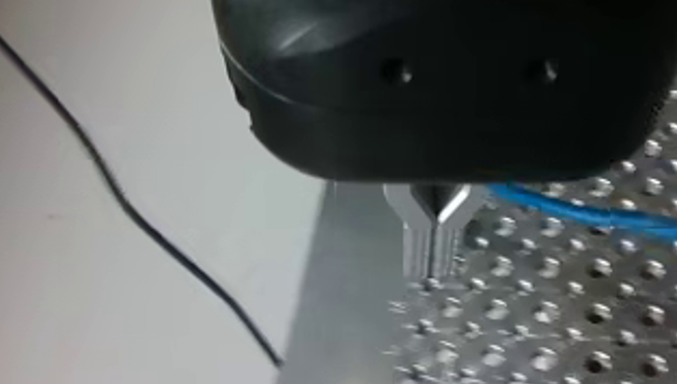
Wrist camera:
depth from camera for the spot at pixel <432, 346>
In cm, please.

26.8

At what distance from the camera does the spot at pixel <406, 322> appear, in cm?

27.8

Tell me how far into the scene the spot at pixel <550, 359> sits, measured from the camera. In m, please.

0.251

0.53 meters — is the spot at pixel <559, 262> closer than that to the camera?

yes

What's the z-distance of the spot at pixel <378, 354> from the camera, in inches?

10.8

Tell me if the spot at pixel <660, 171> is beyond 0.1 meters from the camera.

yes

